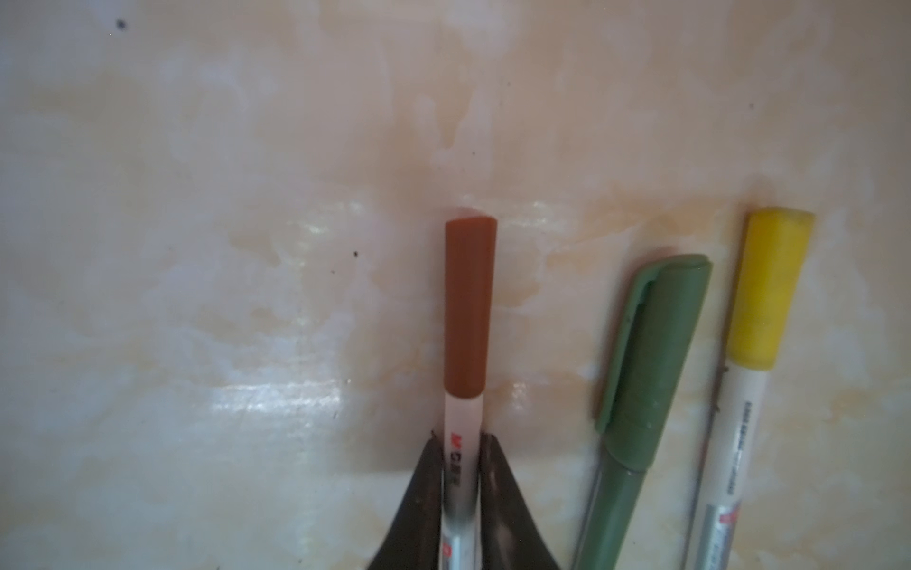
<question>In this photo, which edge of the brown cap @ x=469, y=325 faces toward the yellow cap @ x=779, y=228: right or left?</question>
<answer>right</answer>
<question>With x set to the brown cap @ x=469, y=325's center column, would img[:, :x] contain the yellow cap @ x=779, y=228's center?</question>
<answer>no</answer>
